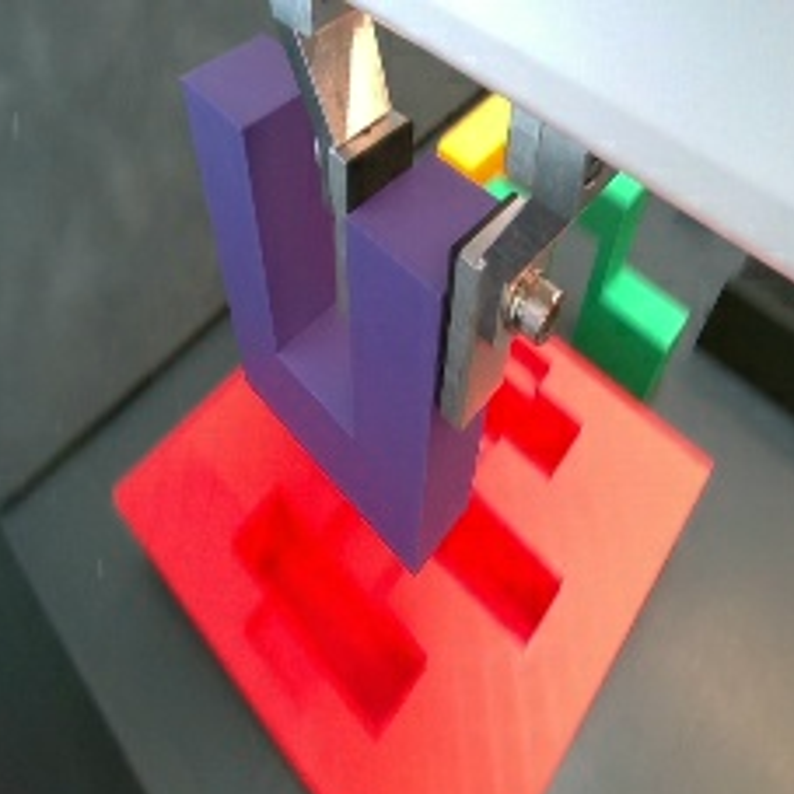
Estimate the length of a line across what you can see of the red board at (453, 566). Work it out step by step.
Real span ≈ 24.1 cm
Edges: (256, 707), (658, 422)
Apparent span = √((658 − 256)² + (707 − 422)²) = 493 px
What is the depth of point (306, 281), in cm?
19.1
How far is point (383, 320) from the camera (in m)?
0.135
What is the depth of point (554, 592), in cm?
27.8
